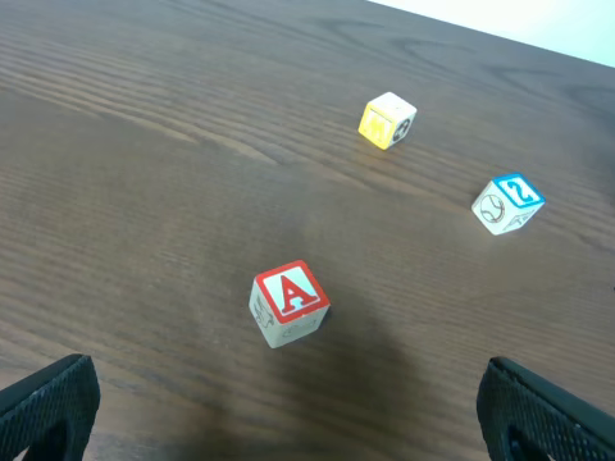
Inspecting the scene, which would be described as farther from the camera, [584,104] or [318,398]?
[584,104]

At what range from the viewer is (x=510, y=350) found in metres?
0.25

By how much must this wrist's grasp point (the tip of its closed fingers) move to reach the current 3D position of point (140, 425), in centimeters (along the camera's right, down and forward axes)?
(-7.0, 5.5, 8.8)

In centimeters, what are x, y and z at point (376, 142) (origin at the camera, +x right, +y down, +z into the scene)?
(5.6, -7.3, 34.9)

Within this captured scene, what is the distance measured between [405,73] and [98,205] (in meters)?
0.33

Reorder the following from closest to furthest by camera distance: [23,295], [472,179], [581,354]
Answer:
1. [23,295]
2. [581,354]
3. [472,179]

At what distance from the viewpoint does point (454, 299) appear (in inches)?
10.52

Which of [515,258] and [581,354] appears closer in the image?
[581,354]

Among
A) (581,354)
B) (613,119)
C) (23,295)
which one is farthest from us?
(613,119)

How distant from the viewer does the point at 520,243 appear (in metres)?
0.31

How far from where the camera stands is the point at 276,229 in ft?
0.89

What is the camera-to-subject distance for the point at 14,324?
19.8 centimetres

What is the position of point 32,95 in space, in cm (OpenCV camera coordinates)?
(-20.8, -10.2, 30.1)

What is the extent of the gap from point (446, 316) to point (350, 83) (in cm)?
24.5

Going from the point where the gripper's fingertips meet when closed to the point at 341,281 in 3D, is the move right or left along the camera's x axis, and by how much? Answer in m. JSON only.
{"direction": "right", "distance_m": 0.027}

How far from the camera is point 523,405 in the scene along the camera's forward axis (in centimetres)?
8.0

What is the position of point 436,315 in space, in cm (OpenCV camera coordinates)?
(7.8, 5.2, 25.7)

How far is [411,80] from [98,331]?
372mm

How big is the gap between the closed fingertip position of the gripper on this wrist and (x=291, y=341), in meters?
0.13

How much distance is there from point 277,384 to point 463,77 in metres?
0.39

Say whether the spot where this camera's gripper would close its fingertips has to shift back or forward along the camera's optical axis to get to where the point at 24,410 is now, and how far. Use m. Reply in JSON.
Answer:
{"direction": "back", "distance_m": 0.027}

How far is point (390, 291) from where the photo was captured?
0.853 ft

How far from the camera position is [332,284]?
0.833 ft

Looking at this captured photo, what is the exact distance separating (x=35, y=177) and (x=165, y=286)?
0.387 feet

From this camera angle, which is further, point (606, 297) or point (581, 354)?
point (606, 297)

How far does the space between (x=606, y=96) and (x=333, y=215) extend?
0.42 metres

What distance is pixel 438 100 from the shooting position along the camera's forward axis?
416 millimetres
